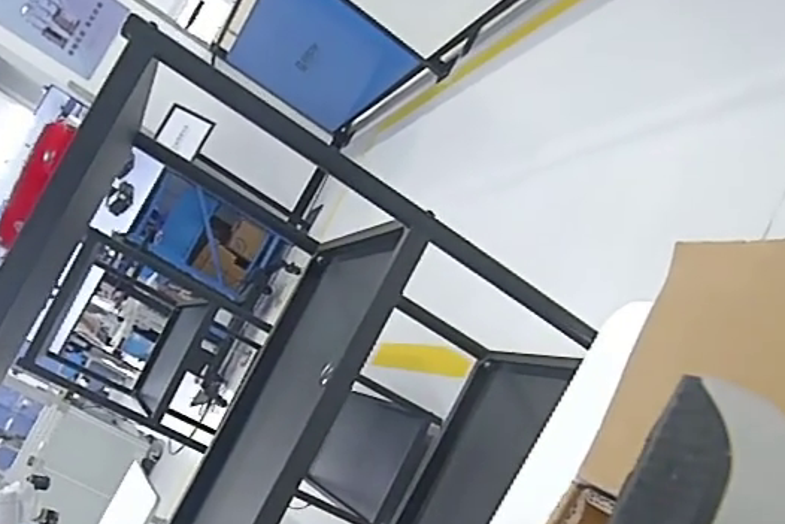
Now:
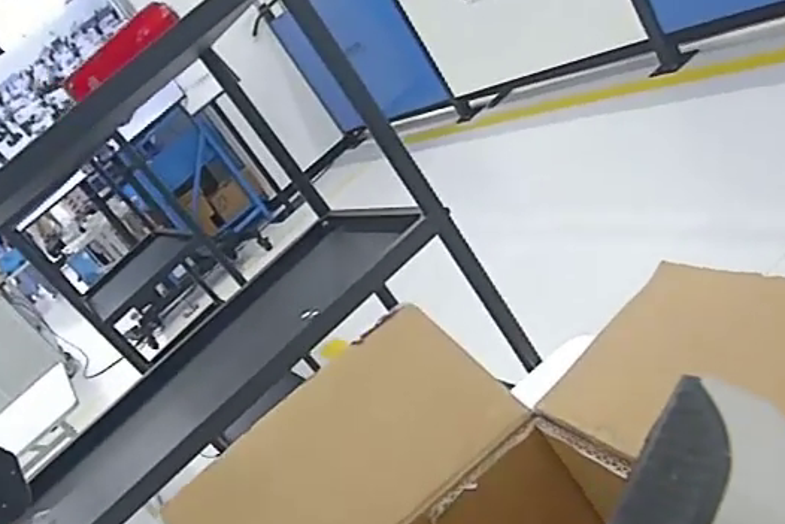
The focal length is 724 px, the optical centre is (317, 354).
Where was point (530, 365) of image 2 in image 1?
[580, 340]
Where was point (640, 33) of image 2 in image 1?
out of view
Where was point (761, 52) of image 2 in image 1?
out of view
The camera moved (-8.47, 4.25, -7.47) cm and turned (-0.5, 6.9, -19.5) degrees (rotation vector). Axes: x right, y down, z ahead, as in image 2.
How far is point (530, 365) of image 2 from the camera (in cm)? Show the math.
In image 1: (580, 340)
Lens distortion: small
Without the rotation = (580, 340) rotated by (0.5, -6.9, 19.5) degrees = (478, 406)
Disparity in x = 478 − 530 = -52 px
Pixels from centre = 478 − 317 = 161 px
Depth = (focal length × move right − pixels from centre × move ahead) / disparity = (724 × (-8.47) − 161 × (-7.47)) / (-52) = (-6132.28 − (-1202.67)) / (-52) = -4929.61 / (-52) = 94.8 cm
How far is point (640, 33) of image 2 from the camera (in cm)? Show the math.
In image 1: out of view, so can't triangulate
Depth ≈ 260.1 cm
